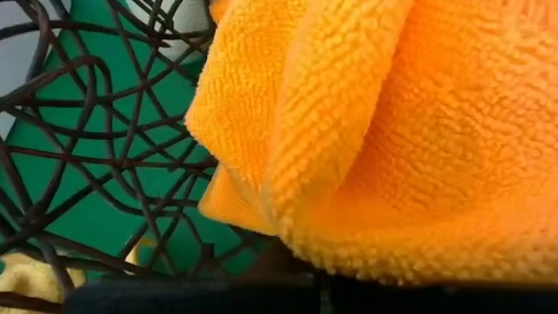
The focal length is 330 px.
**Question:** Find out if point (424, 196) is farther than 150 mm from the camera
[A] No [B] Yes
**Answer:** [A]

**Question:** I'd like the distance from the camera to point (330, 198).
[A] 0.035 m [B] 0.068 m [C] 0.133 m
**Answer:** [B]

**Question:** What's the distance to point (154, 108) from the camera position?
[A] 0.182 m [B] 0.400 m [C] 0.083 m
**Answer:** [A]

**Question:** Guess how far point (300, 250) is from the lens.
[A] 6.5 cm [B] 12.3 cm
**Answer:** [A]

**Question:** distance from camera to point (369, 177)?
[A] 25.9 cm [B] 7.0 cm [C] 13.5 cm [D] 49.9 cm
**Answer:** [B]

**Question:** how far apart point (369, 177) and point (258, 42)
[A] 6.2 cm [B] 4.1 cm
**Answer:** [B]

